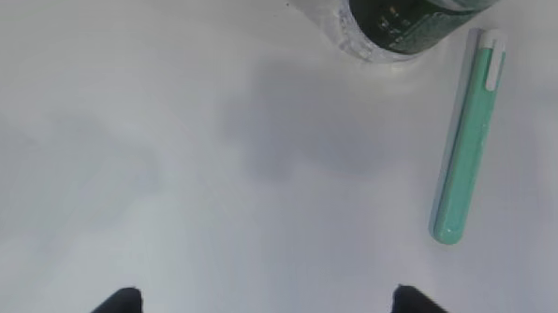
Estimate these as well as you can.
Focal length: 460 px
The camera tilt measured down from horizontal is 80 degrees.
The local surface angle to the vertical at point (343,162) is 90 degrees.
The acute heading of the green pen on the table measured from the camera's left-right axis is 77 degrees.
